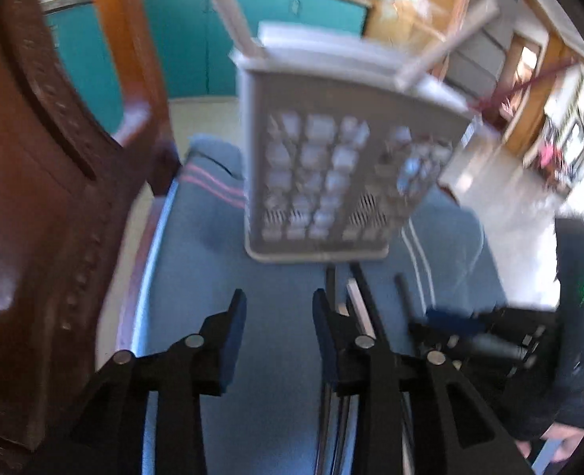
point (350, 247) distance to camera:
0.19 m
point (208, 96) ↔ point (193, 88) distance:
0.11 m
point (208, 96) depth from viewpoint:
1.21 m
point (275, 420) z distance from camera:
0.14 m
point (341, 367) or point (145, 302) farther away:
point (145, 302)
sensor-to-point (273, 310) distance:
0.19 m
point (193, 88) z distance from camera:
1.14 m
